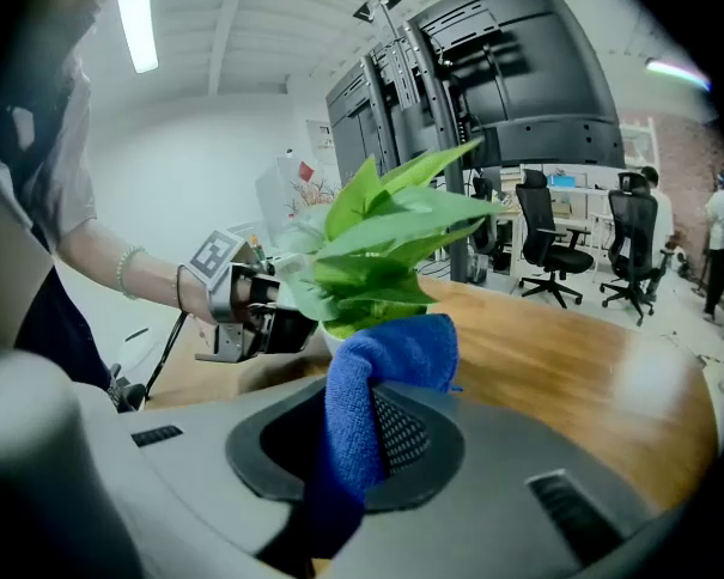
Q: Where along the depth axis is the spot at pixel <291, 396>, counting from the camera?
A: The range from the camera to the spot at pixel <291, 396> is 2.9 inches.
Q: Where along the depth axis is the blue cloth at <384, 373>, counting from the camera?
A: The range from the camera to the blue cloth at <384, 373> is 3.9 inches.
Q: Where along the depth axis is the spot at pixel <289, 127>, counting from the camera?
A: The range from the camera to the spot at pixel <289, 127> is 61.6 inches.
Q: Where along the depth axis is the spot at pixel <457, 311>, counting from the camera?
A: The range from the camera to the spot at pixel <457, 311> is 10.5 inches.
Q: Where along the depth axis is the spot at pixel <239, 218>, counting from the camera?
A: The range from the camera to the spot at pixel <239, 218> is 61.0 inches.
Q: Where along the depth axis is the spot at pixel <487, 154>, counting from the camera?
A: The range from the camera to the spot at pixel <487, 154> is 15.0 inches.
